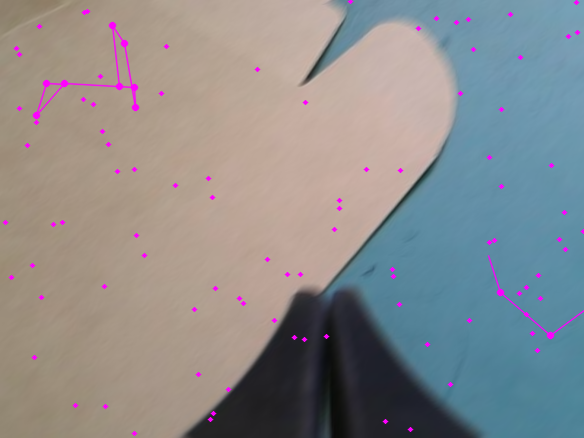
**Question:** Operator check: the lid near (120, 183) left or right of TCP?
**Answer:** Left

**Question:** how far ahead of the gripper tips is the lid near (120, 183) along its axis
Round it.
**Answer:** Approximately 19 cm

